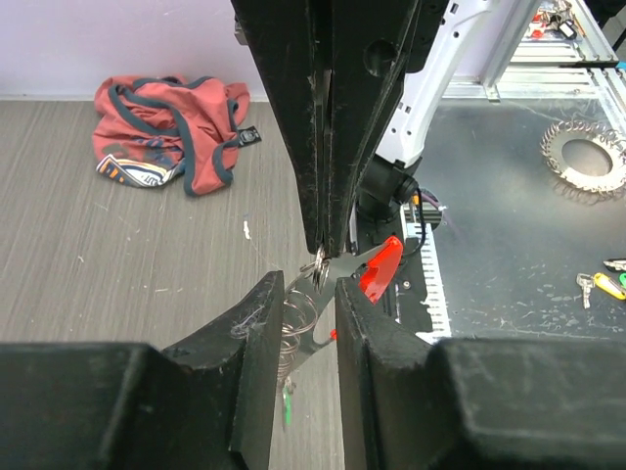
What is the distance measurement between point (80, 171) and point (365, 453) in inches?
27.87

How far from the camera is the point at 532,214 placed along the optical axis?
0.613 metres

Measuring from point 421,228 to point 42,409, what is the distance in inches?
23.43

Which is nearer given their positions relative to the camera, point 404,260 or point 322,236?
point 322,236

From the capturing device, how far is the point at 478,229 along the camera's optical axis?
1.965ft

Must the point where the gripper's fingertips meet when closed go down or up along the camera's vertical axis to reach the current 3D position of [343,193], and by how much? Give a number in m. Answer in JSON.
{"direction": "up", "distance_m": 0.032}

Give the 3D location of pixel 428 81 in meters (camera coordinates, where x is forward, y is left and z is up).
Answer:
(0.410, -0.125, 0.166)

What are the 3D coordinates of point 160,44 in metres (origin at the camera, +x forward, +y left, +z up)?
(0.682, 0.273, 0.344)

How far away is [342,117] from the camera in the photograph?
113 millimetres

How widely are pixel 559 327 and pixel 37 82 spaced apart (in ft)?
3.306

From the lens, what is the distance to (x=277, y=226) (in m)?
0.596

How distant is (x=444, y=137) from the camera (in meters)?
0.689

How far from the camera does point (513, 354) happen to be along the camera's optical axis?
0.035 m

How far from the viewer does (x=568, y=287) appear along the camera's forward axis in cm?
55.4

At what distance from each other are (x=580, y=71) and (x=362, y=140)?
2.982 feet

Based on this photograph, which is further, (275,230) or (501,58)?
(501,58)

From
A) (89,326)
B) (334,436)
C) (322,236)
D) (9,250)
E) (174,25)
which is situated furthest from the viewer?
(174,25)

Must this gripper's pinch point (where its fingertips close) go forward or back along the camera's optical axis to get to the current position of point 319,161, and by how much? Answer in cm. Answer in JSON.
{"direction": "back", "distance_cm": 2.6}

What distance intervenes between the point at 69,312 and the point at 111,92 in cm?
35.7

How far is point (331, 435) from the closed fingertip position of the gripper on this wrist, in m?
0.383

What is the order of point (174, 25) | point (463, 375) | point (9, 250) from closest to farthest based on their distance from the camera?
1. point (463, 375)
2. point (9, 250)
3. point (174, 25)

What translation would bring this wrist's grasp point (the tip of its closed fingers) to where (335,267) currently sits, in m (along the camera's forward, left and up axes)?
(0.013, -0.012, 0.004)

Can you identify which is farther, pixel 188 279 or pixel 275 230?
pixel 275 230

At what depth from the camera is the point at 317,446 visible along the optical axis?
454mm

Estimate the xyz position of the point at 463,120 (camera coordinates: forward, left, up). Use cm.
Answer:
(70.9, -27.9, 21.5)

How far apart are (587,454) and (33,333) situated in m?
0.635

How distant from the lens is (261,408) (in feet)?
0.299
